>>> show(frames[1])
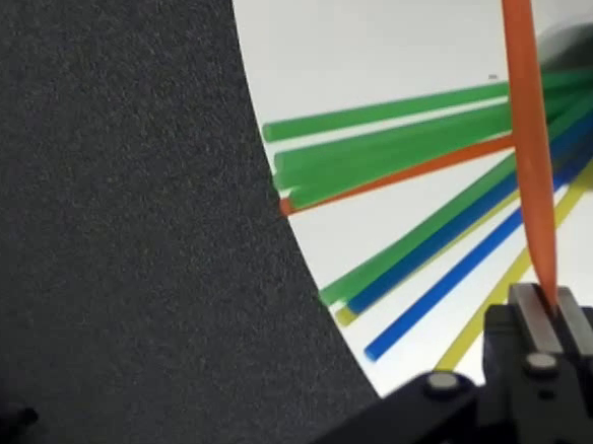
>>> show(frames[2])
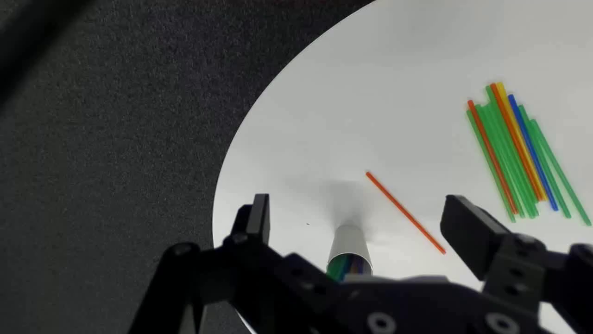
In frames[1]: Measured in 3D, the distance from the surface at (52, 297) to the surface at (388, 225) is 2.13 metres.
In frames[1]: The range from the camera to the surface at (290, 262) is 1.74 metres.
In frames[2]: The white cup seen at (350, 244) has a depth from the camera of 0.61 metres.
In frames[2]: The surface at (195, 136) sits 1.51 metres from the camera.
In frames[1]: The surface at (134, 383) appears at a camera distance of 2.41 metres.
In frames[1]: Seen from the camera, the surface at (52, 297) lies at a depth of 2.49 metres.
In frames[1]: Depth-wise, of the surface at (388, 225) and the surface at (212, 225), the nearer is the surface at (388, 225).
